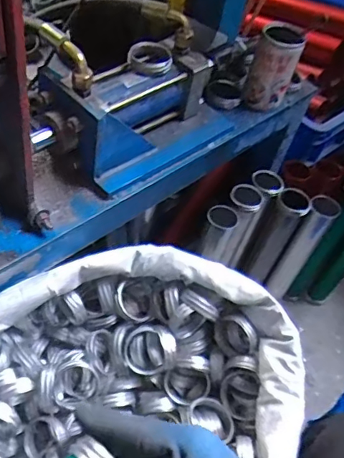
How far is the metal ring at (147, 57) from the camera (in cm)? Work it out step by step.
Endpoints: (127, 59), (172, 59)
Real span ~ 6.5 cm
Span in pixels = 172 - 127 = 45 px
Focal length ~ 480 px
Distance = focal length * real span / span in pixels = 480 * 6.5 / 45 = 69.3 cm
